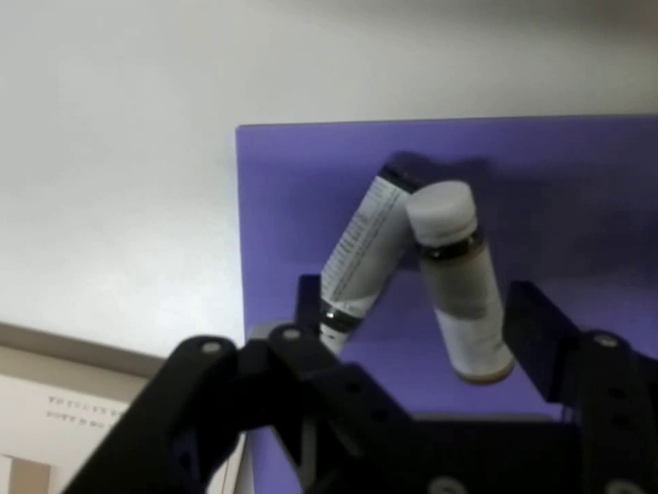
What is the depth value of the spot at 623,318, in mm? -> ~208 millimeters
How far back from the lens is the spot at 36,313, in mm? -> ~221 millimeters
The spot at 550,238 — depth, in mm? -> ~204 millimeters
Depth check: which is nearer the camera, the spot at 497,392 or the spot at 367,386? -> the spot at 367,386
